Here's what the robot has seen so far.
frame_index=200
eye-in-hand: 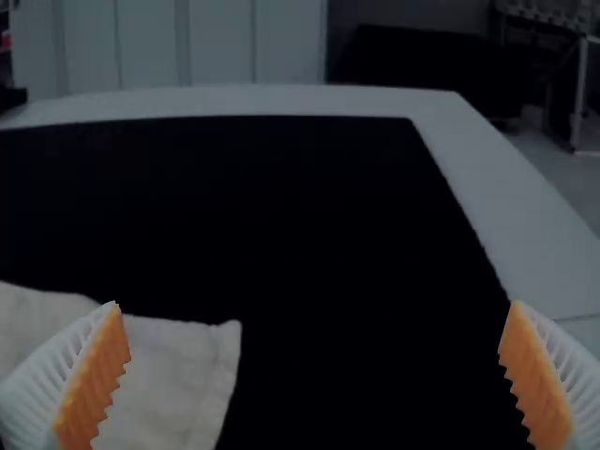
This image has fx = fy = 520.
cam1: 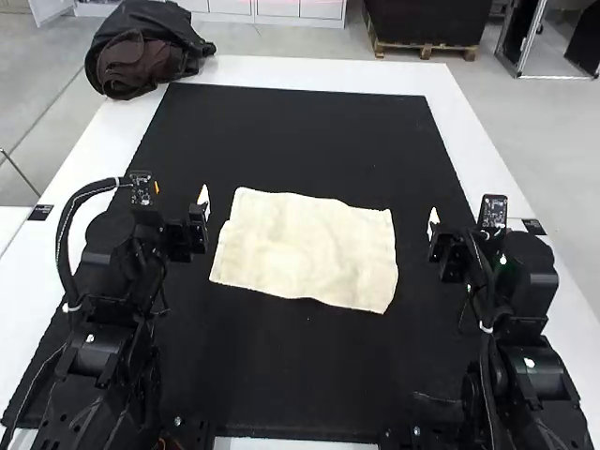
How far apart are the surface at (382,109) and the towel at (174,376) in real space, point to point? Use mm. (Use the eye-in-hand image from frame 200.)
About 720 mm, straight-line.
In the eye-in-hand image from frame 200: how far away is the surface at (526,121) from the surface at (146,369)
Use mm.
3612 mm
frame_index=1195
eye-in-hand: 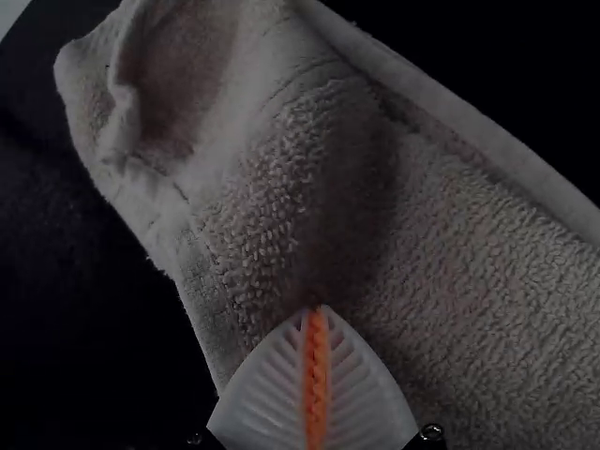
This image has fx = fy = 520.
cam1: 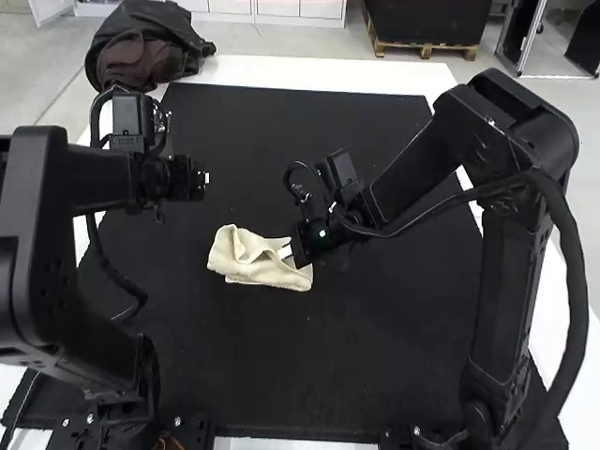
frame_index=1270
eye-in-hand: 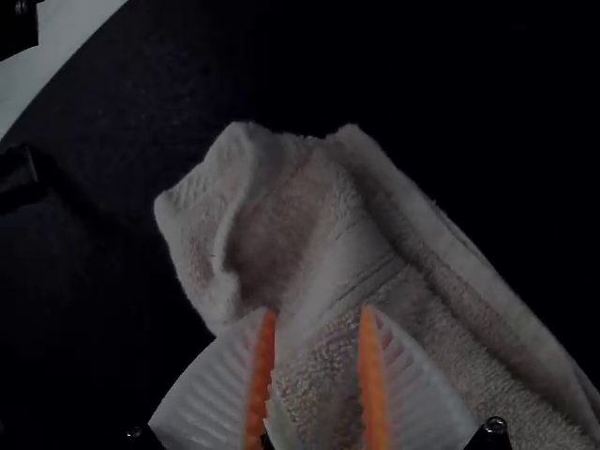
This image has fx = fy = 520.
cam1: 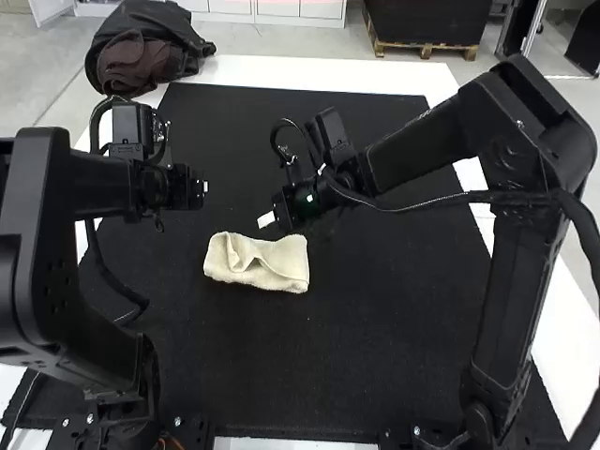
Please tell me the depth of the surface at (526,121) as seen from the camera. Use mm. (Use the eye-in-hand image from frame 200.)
Looks like 3387 mm.
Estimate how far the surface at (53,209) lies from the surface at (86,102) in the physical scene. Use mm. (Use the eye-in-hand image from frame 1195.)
Estimated: 104 mm.
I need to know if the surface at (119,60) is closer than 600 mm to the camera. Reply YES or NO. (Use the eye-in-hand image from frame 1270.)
YES.
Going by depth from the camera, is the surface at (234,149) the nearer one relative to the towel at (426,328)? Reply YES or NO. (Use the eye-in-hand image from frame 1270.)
NO.
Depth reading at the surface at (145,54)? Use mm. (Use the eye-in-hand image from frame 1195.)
That's 163 mm.
